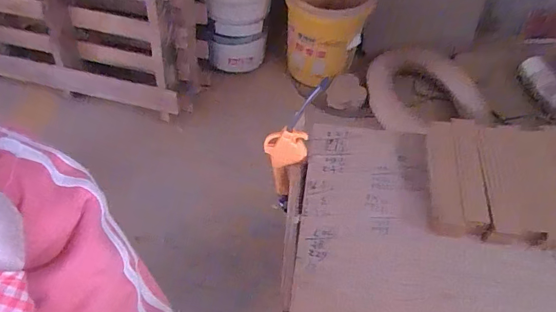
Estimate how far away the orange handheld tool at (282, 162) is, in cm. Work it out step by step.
Edges: (285, 128), (285, 212)
Physical span parallel to the image plane ≈ 12.2 cm
Span in pixels = 212 − 128 = 84 px
Focal length ≈ 400 px
Distance = focal length × physical span / span in pixels = 400 × 12.2 / 84 = 58.1 cm
